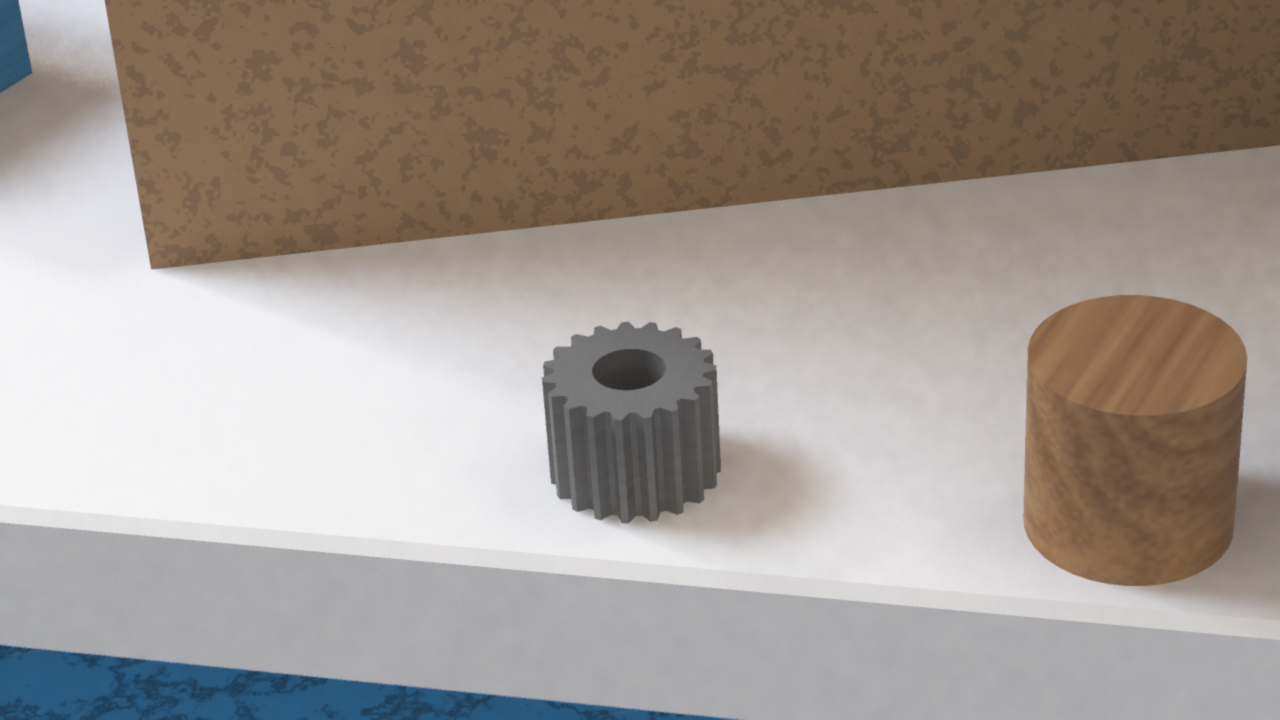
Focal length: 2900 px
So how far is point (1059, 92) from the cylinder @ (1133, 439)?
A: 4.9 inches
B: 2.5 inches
A
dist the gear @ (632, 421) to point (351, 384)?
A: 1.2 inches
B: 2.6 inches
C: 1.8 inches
B
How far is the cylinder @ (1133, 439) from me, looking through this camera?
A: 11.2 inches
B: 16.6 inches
B
